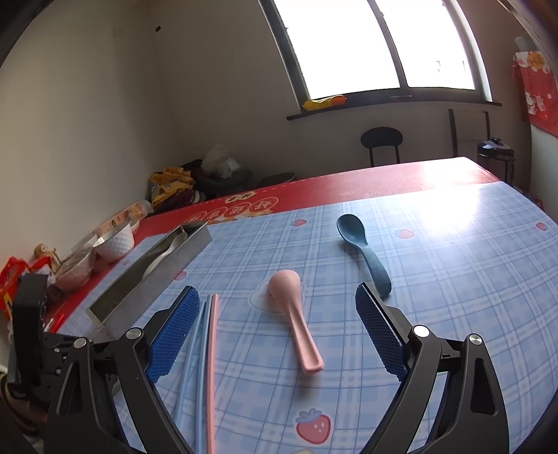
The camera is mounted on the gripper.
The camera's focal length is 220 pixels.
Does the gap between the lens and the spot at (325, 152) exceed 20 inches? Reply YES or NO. YES
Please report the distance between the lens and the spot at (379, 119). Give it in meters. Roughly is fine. 1.02 meters
